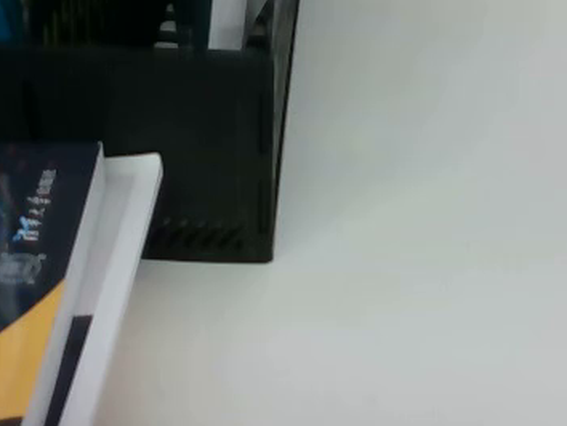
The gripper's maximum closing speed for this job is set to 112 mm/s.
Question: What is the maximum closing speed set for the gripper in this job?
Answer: The maximum closing speed of the gripper is set to 112 mm/s.

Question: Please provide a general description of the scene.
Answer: The view shows a pale, mostly empty surface with several items gathered on the left side. A black plastic container holding some items stands at the upper left, and printed books or booklets with white edges lie in front of it at the lower left.

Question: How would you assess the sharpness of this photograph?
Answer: The photograph is somewhat soft and blurry, so fine details are difficult to make out.

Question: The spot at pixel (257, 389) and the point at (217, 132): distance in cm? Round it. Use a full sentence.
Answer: A straight line from the spot at pixel (257, 389) to the point at (217, 132) would be 9cm long.

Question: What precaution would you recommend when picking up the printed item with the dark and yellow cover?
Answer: It should be gripped firmly but gently by its edges, so that the cover is not bent and the black container beside it is not struck.

